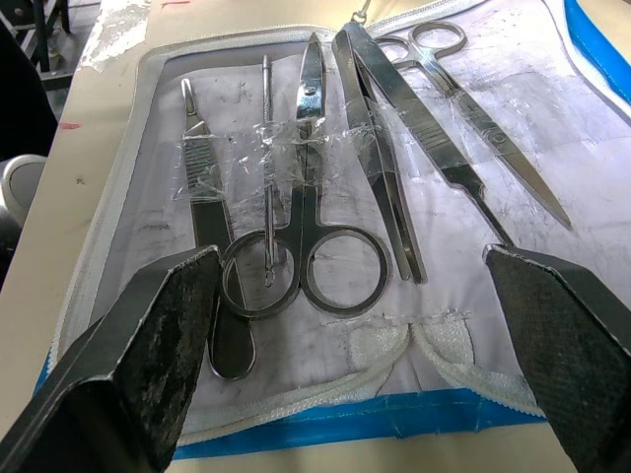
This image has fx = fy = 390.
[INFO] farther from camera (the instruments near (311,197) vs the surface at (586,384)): the instruments near (311,197)
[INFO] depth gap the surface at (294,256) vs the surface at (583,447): 4 centimeters
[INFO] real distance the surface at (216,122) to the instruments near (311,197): 5 centimeters
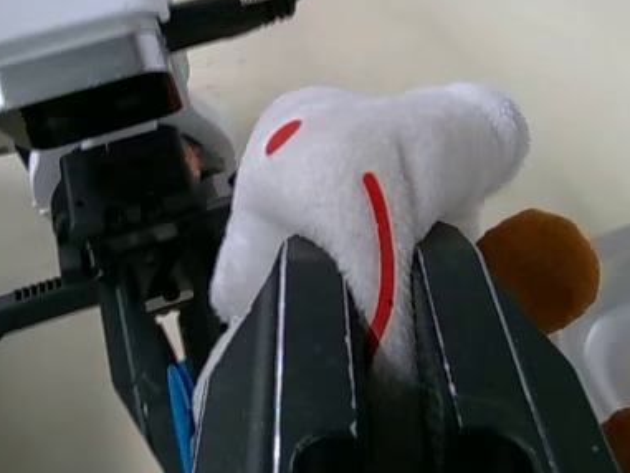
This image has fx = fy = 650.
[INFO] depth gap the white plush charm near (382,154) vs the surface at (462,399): 2 centimeters
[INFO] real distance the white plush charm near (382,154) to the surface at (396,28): 32 centimeters
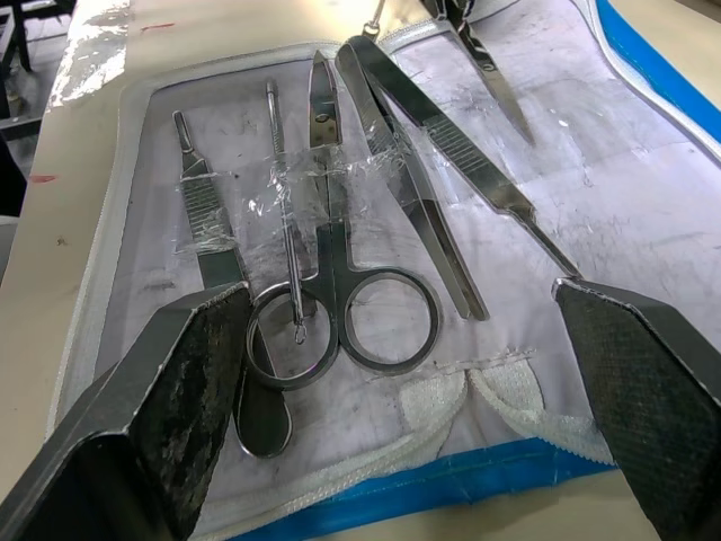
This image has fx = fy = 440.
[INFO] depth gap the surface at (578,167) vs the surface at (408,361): 3 centimeters
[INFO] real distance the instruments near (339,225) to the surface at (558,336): 6 centimeters
